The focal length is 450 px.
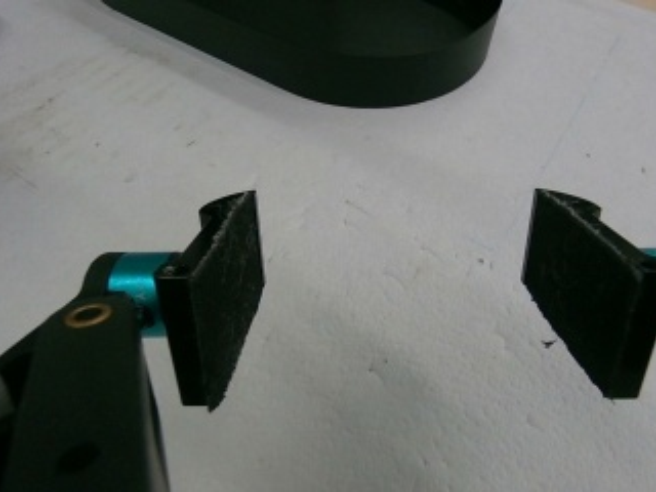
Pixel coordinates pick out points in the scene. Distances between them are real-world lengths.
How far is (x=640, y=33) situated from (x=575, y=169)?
149 millimetres

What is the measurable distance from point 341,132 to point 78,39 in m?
0.178

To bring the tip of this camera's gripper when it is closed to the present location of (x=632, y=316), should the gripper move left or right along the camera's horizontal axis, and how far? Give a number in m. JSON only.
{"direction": "right", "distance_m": 0.035}

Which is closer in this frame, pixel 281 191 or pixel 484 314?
pixel 484 314

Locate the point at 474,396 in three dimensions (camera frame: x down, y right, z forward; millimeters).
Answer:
(49, 48, 142)

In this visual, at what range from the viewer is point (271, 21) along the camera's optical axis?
28.6 cm

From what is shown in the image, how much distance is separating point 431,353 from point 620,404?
63mm

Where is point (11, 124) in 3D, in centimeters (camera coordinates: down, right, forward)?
(-6.1, -15.6, 23.0)

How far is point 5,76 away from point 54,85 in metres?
0.030

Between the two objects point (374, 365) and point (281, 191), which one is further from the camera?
point (281, 191)

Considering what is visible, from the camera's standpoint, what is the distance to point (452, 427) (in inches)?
5.39

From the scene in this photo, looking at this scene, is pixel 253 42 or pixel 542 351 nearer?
pixel 542 351

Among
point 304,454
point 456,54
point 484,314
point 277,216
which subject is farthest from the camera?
point 456,54

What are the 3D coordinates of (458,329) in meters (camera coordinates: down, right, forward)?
(0.030, 0.047, 0.157)

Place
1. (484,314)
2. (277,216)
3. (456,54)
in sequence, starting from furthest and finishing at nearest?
1. (456,54)
2. (277,216)
3. (484,314)

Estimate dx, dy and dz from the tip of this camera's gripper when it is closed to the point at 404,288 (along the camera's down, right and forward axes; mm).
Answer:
(9, 13, 56)

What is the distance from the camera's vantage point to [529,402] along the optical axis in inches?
5.52

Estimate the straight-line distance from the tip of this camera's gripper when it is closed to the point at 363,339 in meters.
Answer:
0.052

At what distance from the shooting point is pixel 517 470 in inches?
5.07

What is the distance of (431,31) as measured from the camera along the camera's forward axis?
0.906 ft

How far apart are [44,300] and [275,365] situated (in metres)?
0.091

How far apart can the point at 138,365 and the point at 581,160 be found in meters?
0.213

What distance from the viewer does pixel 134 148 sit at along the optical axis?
0.713 feet

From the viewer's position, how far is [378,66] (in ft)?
0.695

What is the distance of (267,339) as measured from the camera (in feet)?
0.516

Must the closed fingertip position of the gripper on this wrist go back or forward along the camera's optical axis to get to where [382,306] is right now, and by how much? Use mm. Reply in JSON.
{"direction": "forward", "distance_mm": 51}

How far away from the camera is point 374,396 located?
14.4 cm
